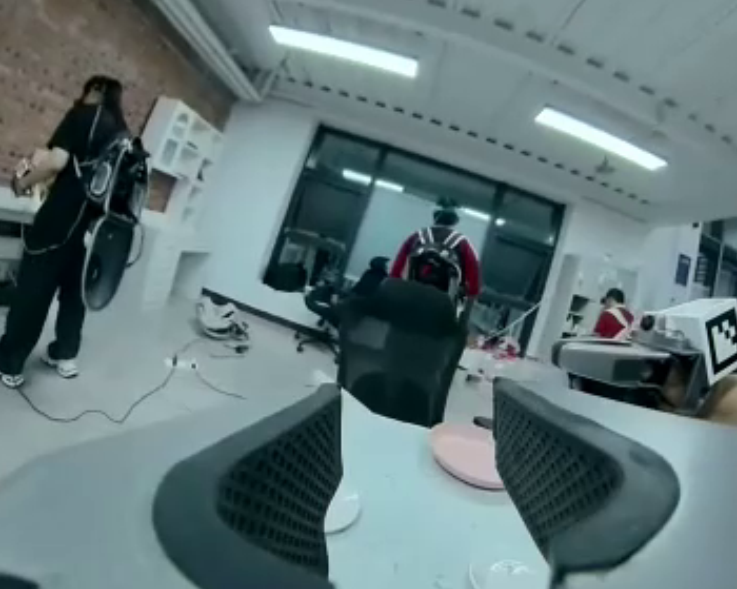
Is the separation between the pink plate at [470, 457] and the camera under 40 cm?

No.

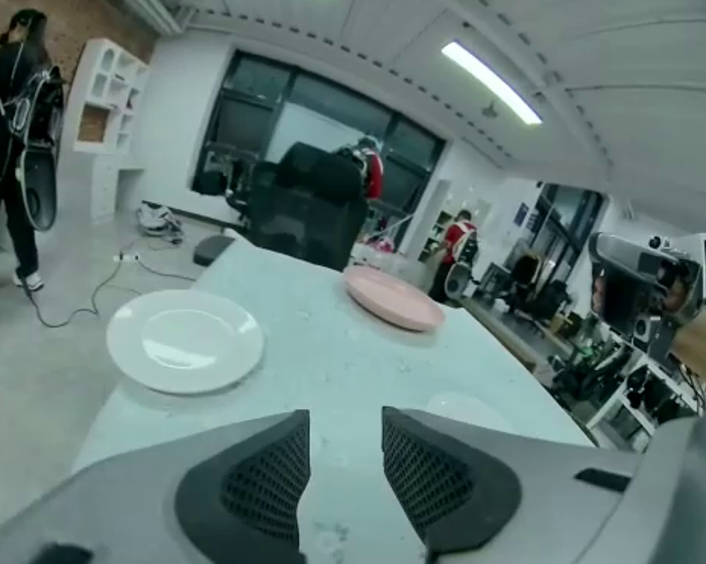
Is the separation between point [342, 419] and the camera under 40 cm?

Yes.

